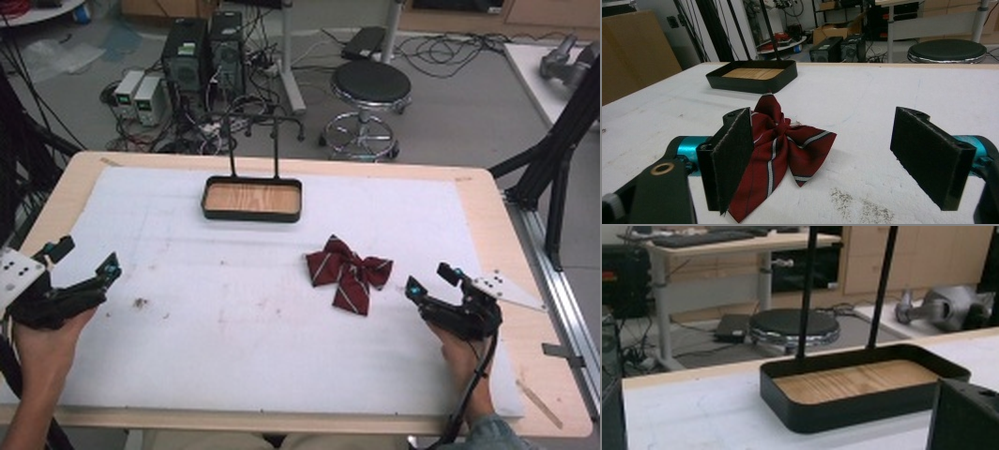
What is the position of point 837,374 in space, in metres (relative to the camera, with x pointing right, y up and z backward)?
(0.040, -0.041, -0.457)

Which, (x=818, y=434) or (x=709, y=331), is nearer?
(x=818, y=434)

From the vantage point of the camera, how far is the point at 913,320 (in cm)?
266.3

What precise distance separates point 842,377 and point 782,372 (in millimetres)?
66

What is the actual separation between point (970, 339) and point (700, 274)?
211.4 cm

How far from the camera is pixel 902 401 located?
1.285ft

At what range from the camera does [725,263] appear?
2440mm

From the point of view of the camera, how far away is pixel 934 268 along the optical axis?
3306mm

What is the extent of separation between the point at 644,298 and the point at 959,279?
8.018ft

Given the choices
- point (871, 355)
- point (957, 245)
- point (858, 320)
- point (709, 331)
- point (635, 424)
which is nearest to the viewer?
point (635, 424)

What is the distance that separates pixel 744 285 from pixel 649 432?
181.5 cm

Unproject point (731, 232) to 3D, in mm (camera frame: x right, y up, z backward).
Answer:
(-308, 462, -1781)

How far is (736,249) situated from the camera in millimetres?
1512

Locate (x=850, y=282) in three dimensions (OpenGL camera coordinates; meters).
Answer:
(0.349, 0.397, -3.033)

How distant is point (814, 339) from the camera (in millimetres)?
1306

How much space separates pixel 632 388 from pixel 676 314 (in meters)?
2.33

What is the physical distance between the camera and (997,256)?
3.46m

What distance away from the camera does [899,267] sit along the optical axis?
10.389 feet

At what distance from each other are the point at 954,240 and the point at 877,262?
665 mm

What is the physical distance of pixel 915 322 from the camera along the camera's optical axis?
2.68 metres

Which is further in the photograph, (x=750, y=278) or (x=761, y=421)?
(x=750, y=278)

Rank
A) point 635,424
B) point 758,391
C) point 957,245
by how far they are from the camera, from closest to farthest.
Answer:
point 635,424 < point 758,391 < point 957,245

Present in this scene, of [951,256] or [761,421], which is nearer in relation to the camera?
[761,421]
